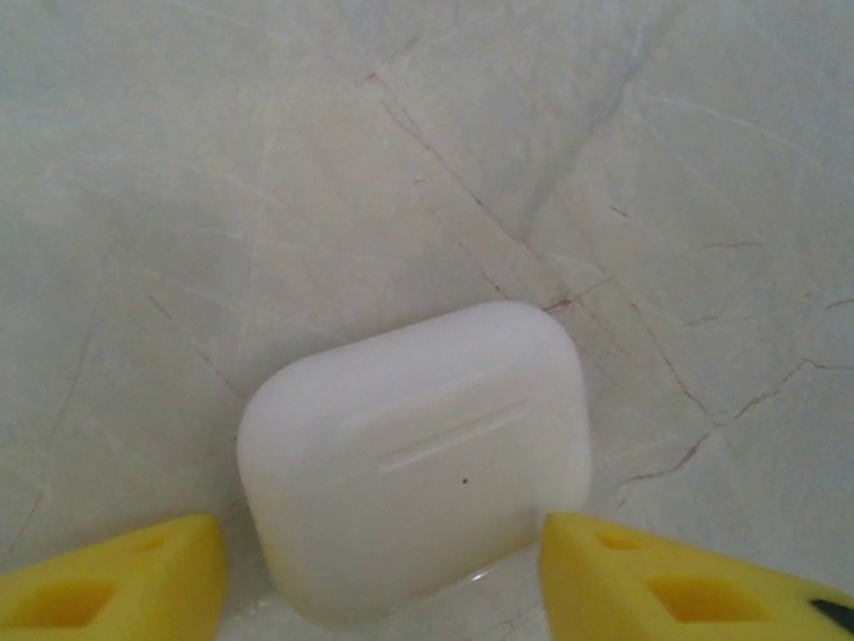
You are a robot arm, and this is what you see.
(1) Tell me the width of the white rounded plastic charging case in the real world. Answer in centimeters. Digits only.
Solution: 5.6
